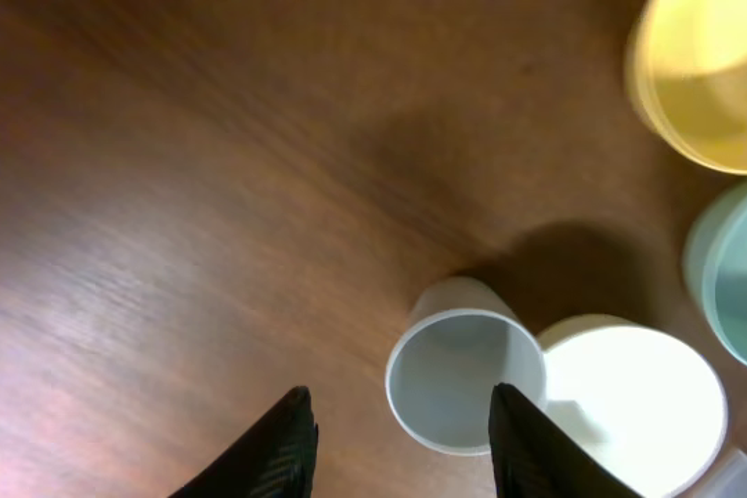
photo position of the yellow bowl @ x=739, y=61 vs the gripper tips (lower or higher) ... higher
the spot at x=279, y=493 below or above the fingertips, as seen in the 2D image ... below
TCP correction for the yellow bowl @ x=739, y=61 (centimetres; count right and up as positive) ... [+18.4, +5.8]
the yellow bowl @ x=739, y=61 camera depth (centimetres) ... 24.5
